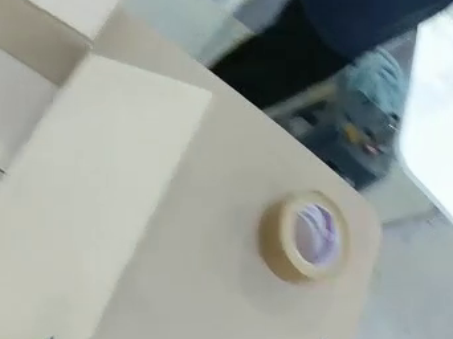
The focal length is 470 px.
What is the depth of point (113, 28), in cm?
56.8
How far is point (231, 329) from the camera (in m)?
0.55
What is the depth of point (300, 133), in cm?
161.6
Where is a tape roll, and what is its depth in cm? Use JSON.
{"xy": [301, 228], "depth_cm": 57.2}
